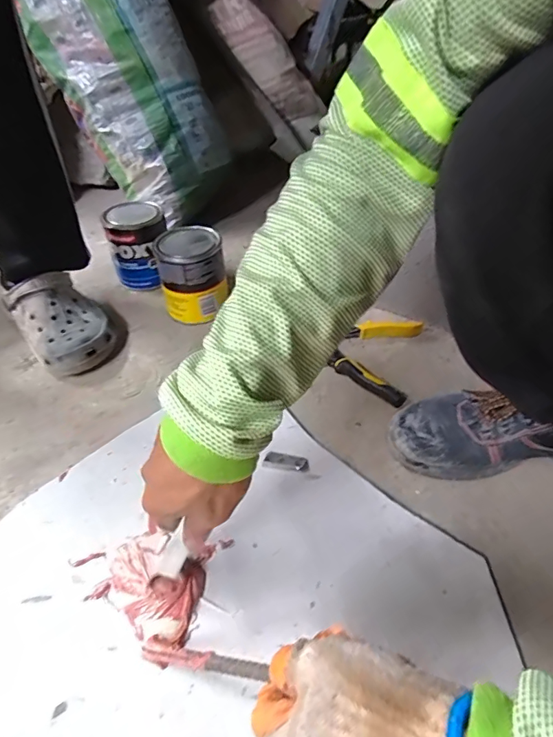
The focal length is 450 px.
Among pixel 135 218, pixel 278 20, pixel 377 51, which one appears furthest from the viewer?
pixel 278 20

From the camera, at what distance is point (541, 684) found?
0.21m

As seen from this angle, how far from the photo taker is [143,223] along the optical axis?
0.73m

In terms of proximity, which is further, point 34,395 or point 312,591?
point 34,395

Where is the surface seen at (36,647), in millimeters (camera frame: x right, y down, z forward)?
(-209, 241, 415)

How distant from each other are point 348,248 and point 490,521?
36.9 centimetres

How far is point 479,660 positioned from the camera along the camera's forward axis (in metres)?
0.39

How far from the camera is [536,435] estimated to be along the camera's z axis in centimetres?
48.2

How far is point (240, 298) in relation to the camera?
0.966ft

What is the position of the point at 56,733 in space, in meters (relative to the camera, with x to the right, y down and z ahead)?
(-0.171, 0.282, 0.373)

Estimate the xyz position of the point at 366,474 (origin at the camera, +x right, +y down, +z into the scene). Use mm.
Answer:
(108, 124, 536)

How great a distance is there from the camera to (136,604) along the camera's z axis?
1.425ft

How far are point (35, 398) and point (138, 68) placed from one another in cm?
64.3

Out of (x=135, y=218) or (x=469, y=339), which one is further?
(x=135, y=218)

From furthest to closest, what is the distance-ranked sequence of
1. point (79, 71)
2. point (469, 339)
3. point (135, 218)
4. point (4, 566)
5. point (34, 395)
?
1. point (79, 71)
2. point (135, 218)
3. point (34, 395)
4. point (4, 566)
5. point (469, 339)

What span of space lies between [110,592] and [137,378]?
0.963ft

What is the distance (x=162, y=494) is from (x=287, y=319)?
146 millimetres

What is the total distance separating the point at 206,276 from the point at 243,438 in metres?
0.45

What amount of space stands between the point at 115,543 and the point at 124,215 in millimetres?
521

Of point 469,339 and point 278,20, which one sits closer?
point 469,339

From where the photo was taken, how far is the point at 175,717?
37.6 cm

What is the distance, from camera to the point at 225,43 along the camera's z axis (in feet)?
3.55

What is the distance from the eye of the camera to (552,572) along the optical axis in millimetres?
455
